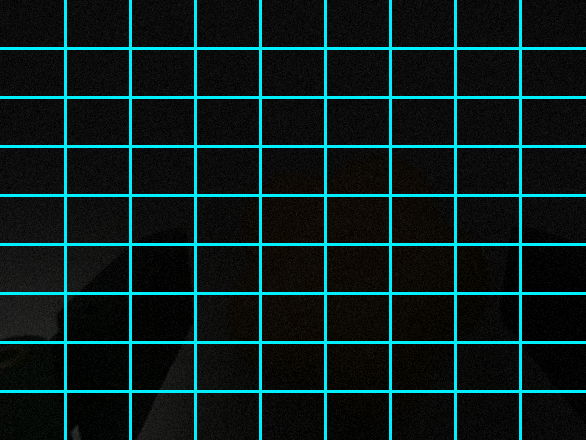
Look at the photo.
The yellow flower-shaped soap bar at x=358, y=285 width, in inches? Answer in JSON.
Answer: {"result_in": 2.3}
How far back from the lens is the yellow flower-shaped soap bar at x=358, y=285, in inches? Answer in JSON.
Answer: {"result_in": 3.8}
